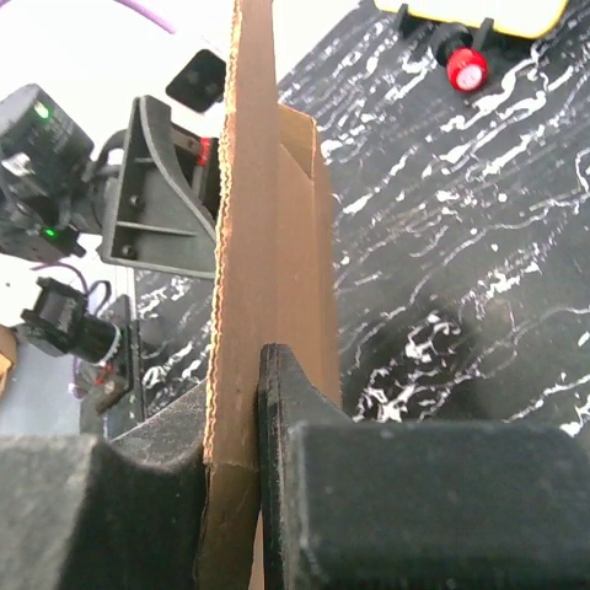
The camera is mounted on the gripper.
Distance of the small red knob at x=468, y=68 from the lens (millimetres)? Around 460 mm
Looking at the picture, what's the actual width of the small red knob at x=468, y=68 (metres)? Around 0.038 m
